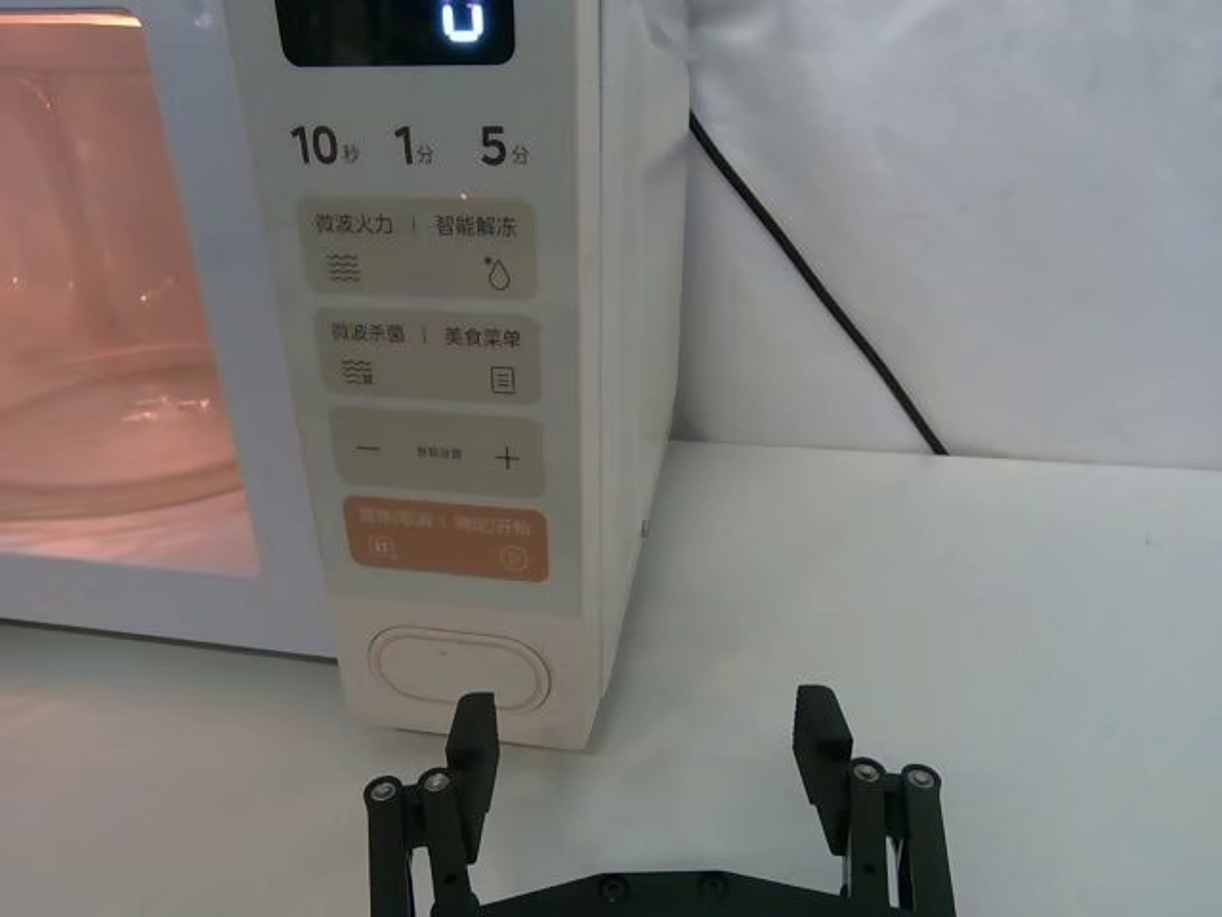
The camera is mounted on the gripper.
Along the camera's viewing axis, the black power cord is 42.4 centimeters out.
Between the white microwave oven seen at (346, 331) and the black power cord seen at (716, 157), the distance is 30.2 centimeters.
